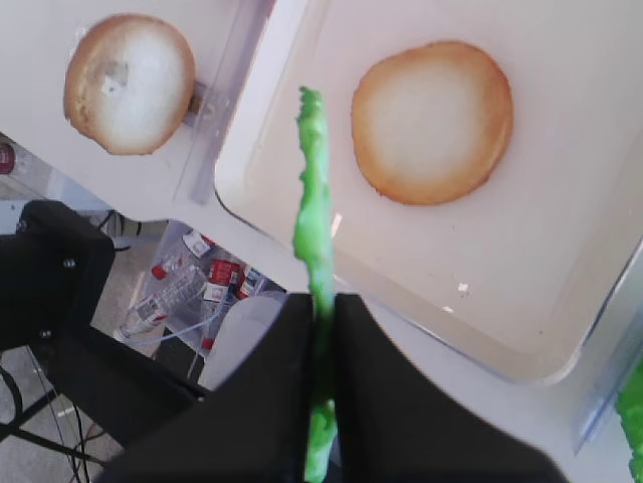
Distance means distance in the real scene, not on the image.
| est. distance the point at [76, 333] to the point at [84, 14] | 0.29 meters |
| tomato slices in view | no |
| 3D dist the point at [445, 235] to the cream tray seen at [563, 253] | 0.07 meters |
